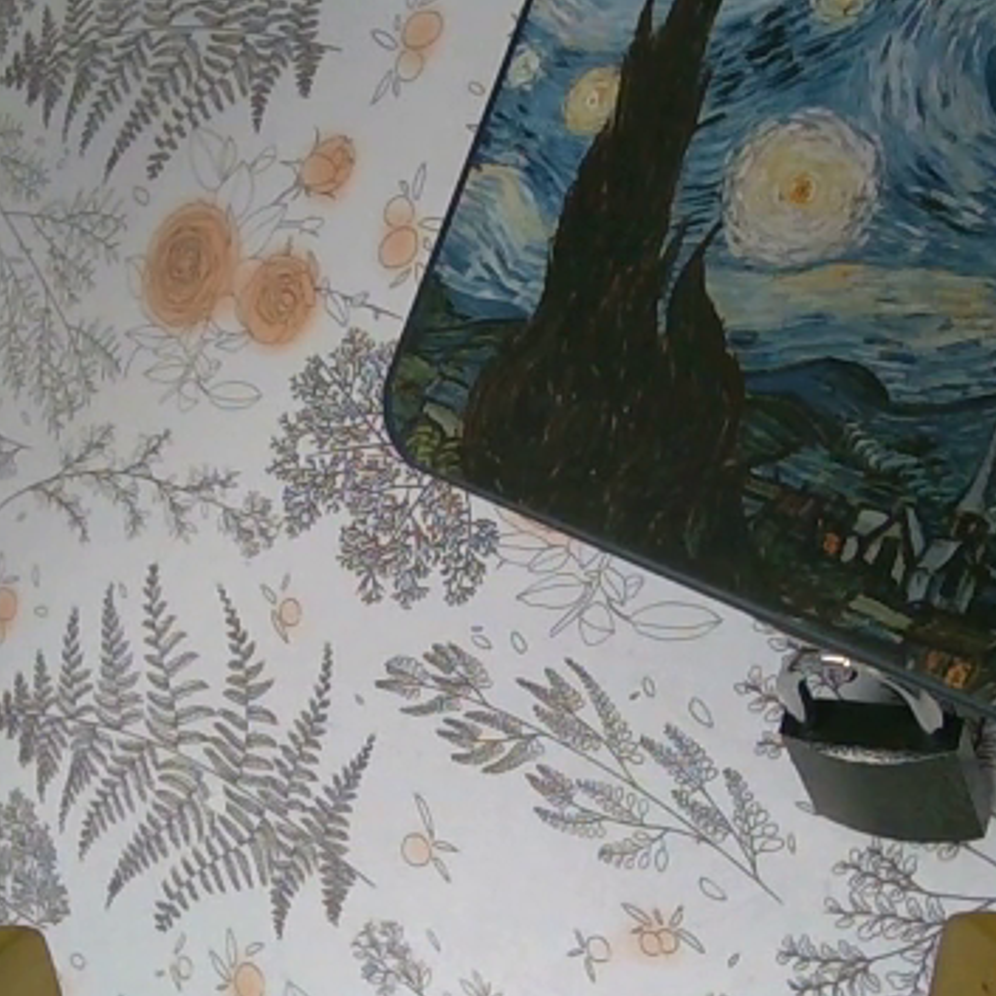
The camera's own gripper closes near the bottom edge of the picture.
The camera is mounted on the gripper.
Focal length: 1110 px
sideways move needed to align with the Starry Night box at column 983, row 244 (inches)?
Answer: right: 2.6 inches
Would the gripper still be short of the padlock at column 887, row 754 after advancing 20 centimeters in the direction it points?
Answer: no
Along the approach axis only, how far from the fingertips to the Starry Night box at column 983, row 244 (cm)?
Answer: 7.9 centimeters
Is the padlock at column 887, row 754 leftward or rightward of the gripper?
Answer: right
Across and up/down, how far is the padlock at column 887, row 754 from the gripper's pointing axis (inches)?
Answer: right: 2.7 inches / down: 1.5 inches
